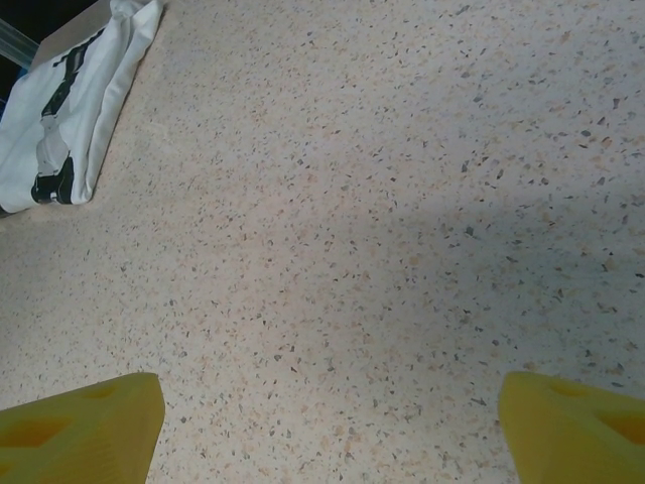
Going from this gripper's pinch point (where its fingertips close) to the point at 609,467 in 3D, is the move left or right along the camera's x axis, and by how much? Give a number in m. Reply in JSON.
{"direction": "right", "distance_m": 0.042}

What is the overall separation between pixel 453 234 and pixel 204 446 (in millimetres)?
164

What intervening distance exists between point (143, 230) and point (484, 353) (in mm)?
257

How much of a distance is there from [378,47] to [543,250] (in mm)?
155

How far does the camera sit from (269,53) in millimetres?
292

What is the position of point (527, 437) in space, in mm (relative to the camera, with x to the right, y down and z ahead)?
(43, 40, 82)

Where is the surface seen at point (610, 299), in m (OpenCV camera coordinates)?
(0.098, 0.018, 0.134)

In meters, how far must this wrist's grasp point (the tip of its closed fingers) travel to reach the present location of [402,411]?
0.078

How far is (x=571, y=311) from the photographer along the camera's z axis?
0.454 feet

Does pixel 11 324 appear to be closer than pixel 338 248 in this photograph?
No

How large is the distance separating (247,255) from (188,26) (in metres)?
0.279

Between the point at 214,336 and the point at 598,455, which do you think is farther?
the point at 214,336

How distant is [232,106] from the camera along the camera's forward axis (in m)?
0.294

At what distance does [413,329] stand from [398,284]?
0.021 m

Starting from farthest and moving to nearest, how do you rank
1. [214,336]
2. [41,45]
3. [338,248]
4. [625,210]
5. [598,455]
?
[41,45] → [214,336] → [338,248] → [625,210] → [598,455]

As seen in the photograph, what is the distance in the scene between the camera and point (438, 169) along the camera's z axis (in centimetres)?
18.6

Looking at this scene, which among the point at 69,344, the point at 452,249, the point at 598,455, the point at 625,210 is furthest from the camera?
the point at 69,344

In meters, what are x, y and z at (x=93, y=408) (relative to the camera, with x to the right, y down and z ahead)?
(-0.043, 0.030, 0.072)

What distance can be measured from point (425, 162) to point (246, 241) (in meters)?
0.113

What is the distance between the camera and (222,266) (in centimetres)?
24.2

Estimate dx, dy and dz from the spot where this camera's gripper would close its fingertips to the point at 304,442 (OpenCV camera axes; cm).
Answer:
(-1.0, 5.3, 8.2)

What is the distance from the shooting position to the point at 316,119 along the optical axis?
0.241m

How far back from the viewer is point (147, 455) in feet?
0.286

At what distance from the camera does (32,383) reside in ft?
1.028

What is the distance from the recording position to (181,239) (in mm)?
272

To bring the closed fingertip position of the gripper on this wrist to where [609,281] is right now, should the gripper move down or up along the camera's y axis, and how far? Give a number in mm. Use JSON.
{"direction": "up", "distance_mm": 22}

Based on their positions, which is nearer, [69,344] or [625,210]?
[625,210]
